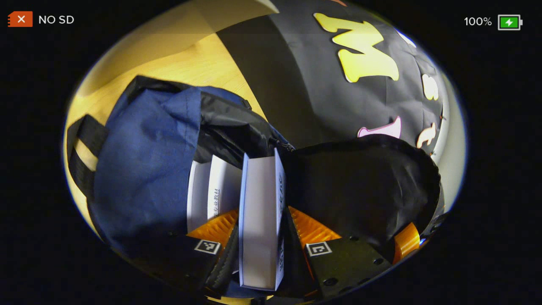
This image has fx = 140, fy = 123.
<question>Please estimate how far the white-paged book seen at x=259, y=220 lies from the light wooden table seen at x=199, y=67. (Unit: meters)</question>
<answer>Approximately 0.329 meters.</answer>
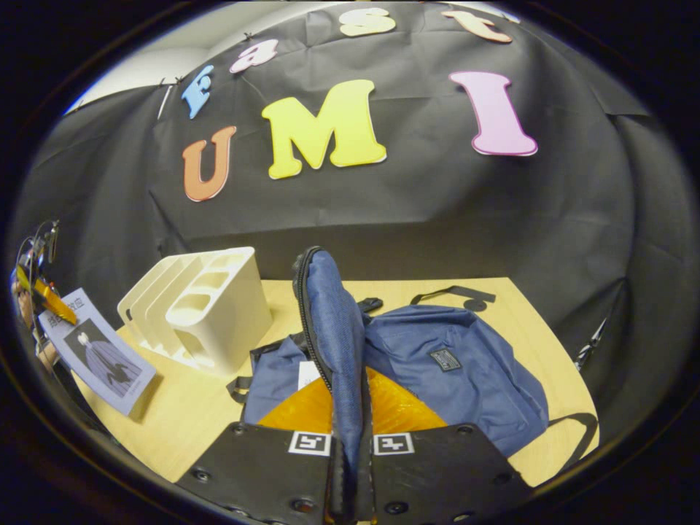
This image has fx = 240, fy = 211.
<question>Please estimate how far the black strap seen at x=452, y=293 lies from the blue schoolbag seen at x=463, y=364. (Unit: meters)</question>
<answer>Approximately 0.272 meters.</answer>
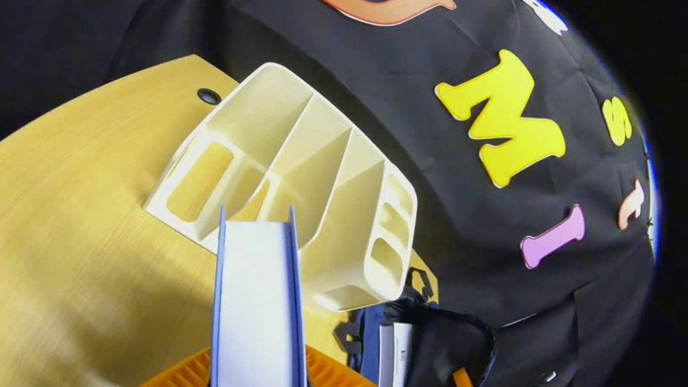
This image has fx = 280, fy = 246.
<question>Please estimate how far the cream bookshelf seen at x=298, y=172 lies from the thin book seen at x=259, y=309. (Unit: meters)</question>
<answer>Approximately 0.348 meters.</answer>
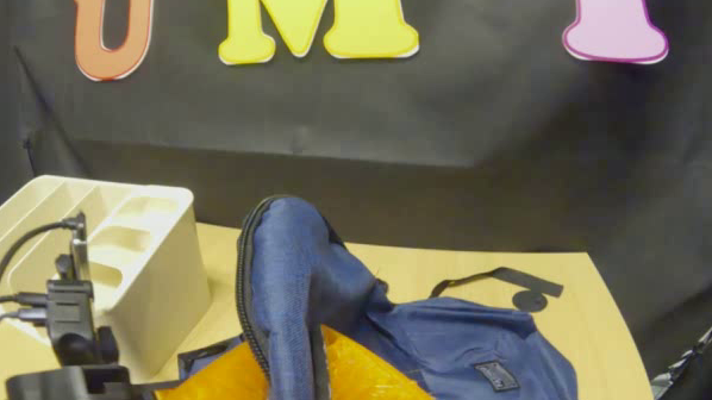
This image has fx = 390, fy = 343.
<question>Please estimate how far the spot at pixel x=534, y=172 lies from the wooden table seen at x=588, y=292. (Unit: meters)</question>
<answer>Approximately 0.226 meters.</answer>
